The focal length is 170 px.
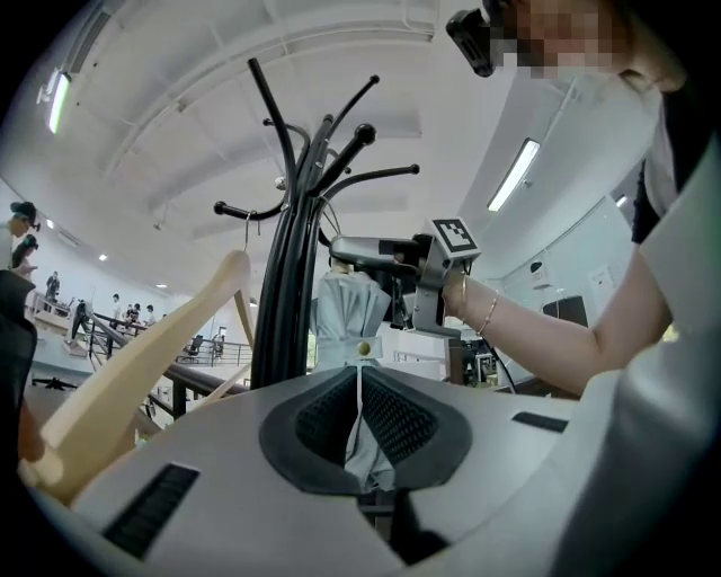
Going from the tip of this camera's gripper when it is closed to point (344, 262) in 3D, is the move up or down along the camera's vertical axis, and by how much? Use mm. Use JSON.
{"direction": "up", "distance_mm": 82}

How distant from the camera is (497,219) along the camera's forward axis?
2.313 m

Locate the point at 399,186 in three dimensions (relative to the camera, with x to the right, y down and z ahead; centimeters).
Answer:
(68.7, -168.9, 263.3)

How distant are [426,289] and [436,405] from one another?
155 millimetres

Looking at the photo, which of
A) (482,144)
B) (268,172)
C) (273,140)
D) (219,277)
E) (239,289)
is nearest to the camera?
(219,277)

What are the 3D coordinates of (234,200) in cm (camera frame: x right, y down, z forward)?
(-233.0, -160.2, 258.6)

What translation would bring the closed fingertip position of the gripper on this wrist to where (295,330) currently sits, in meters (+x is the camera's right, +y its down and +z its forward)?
(-0.069, -0.009, 0.047)

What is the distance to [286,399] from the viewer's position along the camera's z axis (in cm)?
6.5

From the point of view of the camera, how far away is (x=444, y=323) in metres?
0.195

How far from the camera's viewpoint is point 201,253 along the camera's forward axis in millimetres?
3662

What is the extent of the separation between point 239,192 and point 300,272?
11.425 feet

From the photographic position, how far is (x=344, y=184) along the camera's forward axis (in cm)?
24.7

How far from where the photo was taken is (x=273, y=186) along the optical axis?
8.123 ft

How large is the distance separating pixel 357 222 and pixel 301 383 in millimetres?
3631

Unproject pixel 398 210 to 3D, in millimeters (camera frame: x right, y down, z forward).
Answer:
(762, -1465, 3116)

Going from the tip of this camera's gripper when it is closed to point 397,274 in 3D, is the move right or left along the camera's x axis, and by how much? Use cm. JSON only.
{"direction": "right", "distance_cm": 4.1}

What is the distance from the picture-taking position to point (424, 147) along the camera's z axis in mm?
1813

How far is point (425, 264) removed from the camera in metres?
0.197

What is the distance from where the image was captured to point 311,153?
0.245m

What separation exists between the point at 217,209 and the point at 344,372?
0.278 m

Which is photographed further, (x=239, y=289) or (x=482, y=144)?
(x=482, y=144)

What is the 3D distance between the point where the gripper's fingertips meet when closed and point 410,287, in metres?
0.135

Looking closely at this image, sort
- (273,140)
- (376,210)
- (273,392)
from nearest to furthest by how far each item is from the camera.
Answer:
(273,392), (273,140), (376,210)

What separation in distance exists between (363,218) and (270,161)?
6.417 ft

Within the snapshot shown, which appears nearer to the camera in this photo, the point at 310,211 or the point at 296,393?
the point at 296,393

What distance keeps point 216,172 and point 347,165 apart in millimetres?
3409

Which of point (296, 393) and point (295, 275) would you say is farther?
point (295, 275)
